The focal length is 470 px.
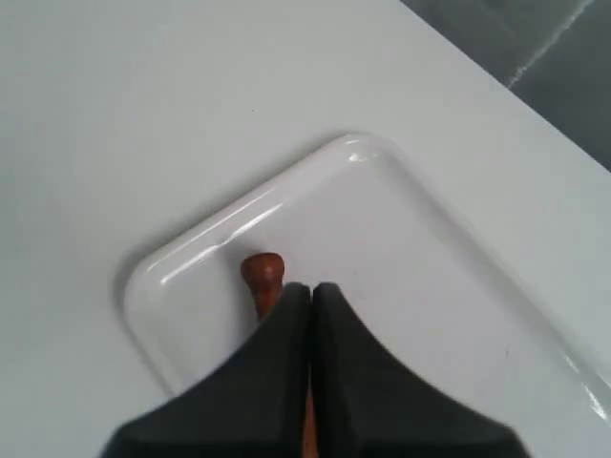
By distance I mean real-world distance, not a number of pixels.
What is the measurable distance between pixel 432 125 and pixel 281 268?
0.156 meters

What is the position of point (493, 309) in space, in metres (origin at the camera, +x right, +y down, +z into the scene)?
(0.112, 0.060, 0.284)

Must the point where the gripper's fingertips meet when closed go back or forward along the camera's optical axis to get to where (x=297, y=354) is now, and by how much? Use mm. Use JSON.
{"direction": "back", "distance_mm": 39}

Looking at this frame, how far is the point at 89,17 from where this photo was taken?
1.128 feet

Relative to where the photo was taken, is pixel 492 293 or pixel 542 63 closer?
pixel 492 293

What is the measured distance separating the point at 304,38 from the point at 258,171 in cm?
11.8

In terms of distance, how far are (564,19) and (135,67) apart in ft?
1.108

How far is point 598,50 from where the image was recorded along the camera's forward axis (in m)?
0.381

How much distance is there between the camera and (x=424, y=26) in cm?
37.2

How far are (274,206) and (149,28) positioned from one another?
0.552 feet

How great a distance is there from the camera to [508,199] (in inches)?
12.42

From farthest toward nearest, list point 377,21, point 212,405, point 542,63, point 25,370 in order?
point 542,63 → point 377,21 → point 25,370 → point 212,405

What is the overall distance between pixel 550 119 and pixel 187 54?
33.9 centimetres

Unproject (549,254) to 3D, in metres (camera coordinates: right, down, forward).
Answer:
(0.155, 0.028, 0.302)

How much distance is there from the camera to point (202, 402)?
6.4 centimetres

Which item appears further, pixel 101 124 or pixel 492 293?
pixel 101 124

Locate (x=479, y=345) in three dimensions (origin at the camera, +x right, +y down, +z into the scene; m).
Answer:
(0.101, 0.079, 0.275)

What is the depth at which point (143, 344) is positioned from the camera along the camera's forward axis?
0.848ft

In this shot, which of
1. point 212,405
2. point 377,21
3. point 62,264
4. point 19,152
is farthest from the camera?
point 377,21

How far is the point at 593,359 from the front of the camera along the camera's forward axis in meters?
0.277

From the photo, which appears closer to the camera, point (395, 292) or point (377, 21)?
point (395, 292)

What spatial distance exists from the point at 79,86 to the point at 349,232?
0.677ft

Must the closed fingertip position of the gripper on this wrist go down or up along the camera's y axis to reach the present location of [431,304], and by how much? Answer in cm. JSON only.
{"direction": "down", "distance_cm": 2.3}

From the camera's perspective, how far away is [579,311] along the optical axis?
11.37 inches

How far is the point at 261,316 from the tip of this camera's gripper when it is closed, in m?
0.147

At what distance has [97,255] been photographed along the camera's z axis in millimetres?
276

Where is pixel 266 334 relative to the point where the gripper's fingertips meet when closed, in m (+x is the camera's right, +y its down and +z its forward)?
(-0.009, -0.010, -0.032)
